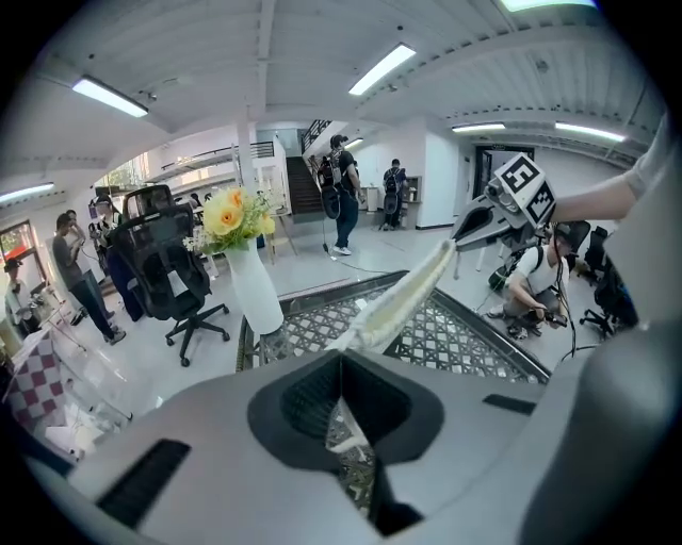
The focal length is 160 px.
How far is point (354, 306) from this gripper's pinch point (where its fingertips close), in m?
0.368

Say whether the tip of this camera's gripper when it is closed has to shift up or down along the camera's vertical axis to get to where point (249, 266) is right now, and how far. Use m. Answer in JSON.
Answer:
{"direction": "up", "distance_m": 0.062}

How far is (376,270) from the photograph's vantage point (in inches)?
82.27

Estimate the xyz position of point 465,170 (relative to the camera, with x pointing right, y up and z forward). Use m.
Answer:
(3.708, 2.947, 3.525)

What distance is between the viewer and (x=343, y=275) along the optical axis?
2.031 m

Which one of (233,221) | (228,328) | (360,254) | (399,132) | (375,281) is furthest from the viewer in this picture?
(399,132)

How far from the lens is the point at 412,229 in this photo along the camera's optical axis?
385.1 centimetres

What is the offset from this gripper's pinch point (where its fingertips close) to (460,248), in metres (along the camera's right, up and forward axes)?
(0.201, 0.092, 0.125)

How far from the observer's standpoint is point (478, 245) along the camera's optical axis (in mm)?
218

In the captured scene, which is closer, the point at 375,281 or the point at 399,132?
the point at 375,281

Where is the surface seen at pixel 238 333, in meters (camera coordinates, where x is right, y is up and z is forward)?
(-0.851, -0.534, 1.181)

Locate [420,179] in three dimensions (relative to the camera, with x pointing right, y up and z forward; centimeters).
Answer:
(192.7, 216.9, 324.9)

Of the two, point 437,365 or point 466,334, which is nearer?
point 437,365

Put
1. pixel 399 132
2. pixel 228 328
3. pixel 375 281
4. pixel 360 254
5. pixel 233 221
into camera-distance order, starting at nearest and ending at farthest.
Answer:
pixel 233 221, pixel 375 281, pixel 228 328, pixel 360 254, pixel 399 132

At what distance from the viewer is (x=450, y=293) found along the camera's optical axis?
5.008ft

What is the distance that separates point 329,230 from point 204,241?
3.987m

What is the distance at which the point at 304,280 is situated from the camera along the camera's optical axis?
76.90 inches

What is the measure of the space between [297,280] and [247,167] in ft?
8.662

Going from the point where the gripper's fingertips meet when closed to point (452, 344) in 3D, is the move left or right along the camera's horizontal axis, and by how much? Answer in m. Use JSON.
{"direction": "right", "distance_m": 0.266}

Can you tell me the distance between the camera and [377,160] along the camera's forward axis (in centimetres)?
422.5

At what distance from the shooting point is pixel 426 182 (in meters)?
3.224

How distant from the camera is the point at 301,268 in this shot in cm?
224.8

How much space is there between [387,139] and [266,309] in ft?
17.171

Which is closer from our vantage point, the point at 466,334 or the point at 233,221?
the point at 233,221

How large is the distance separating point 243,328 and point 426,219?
172.82 inches

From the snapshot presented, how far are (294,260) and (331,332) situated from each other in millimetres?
2273

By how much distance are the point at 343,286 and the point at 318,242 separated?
284.1 centimetres
